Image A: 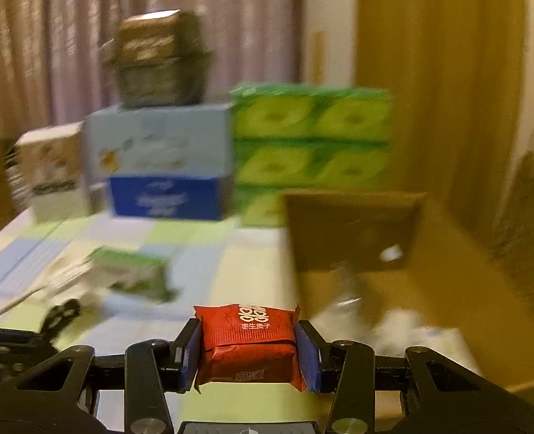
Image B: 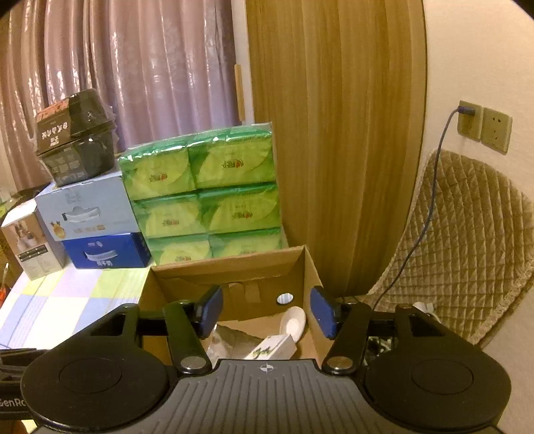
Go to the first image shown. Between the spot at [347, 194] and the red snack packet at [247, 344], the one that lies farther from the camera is the spot at [347, 194].
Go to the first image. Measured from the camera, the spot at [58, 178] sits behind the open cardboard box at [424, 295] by 14.9 cm.
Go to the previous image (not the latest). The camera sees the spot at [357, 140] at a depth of 55.7 cm.
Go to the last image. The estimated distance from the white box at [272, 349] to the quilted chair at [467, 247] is 49.4 cm.
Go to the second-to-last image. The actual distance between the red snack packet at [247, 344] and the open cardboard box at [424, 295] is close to 40.9 cm.
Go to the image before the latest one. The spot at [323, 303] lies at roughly 45.3 cm from the camera.
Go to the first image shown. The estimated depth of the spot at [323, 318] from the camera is 33.9 cm.
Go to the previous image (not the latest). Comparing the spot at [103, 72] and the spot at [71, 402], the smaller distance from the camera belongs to the spot at [71, 402].
